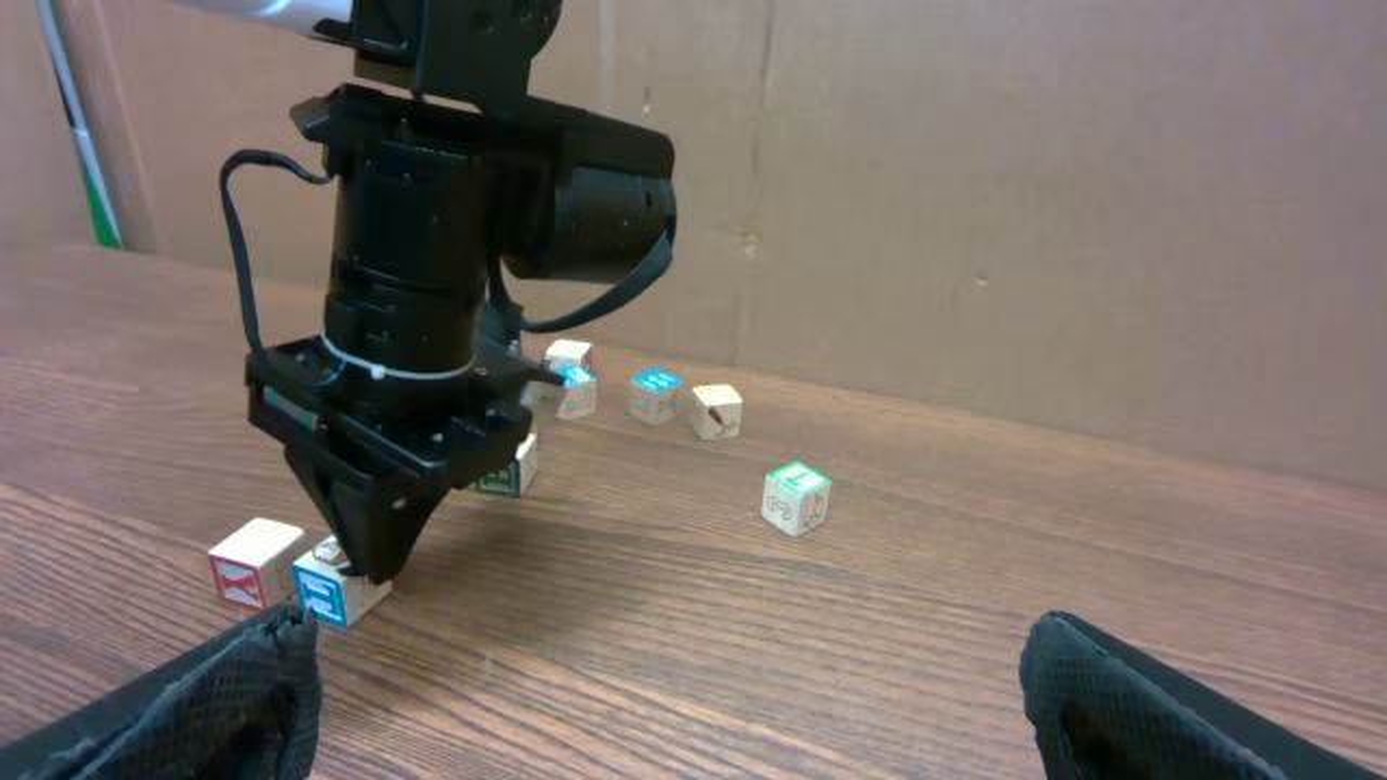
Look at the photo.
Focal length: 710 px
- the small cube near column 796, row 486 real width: 3.8 cm.
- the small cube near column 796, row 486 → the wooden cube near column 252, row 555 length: 28.7 cm.
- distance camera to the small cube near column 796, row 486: 41.9 cm.
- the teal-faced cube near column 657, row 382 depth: 53.6 cm.
